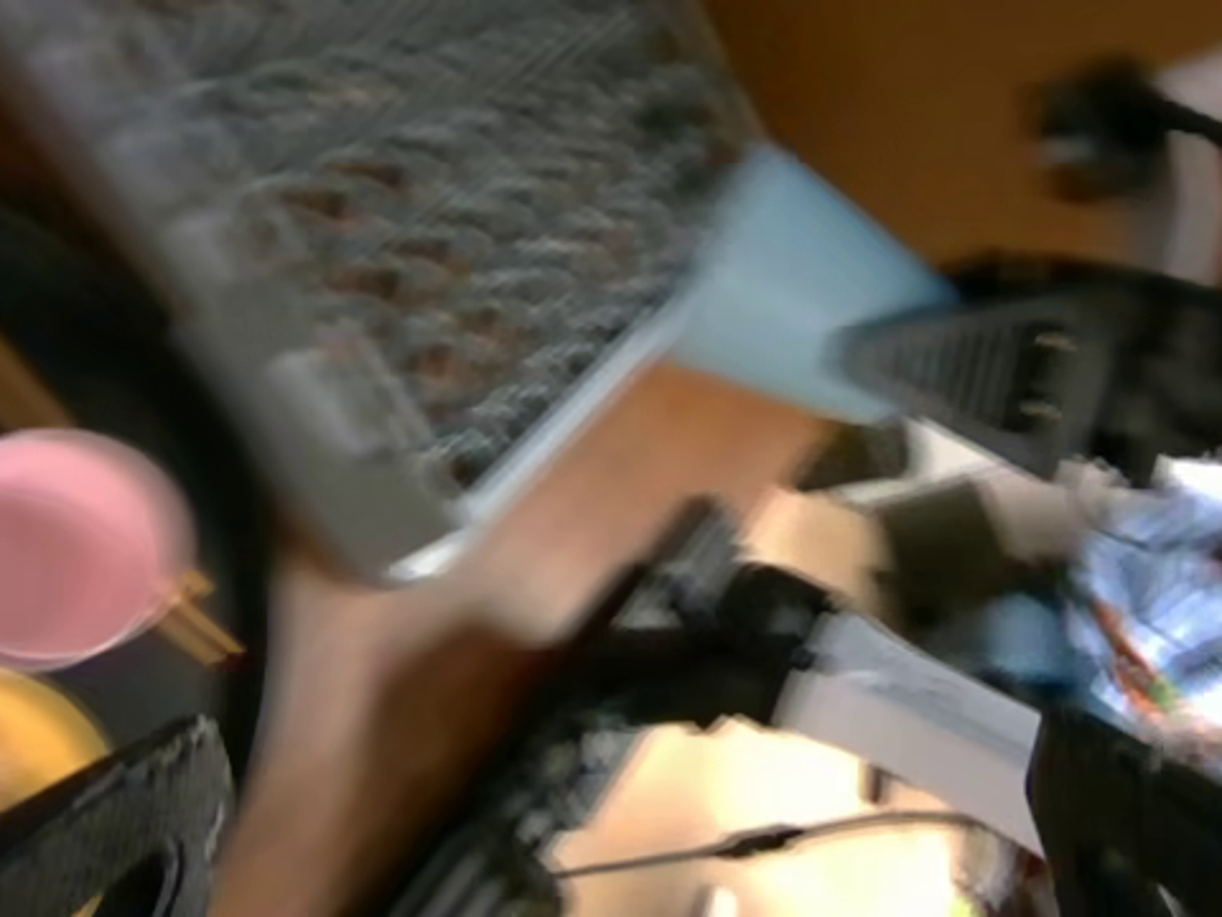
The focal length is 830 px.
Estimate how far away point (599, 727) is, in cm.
50.4
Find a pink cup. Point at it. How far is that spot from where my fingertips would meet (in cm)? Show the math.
Where the fingertips would meet: at (627, 753), depth ≈ 9.5 cm
Pink cup: at (31, 543), depth ≈ 28.5 cm
Forward = object depth - fingertip depth = 28.5 - 9.5 = 19.0 cm
Right of the fingertips ≈ -20.9 cm
Down from the fingertips ≈ -0.5 cm
Distance = √(forward² + right² + down²) = √(19.0² + (-20.9)² + (-0.5)²) = 28.2 cm
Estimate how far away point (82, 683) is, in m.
0.34
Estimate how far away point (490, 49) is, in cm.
59.6
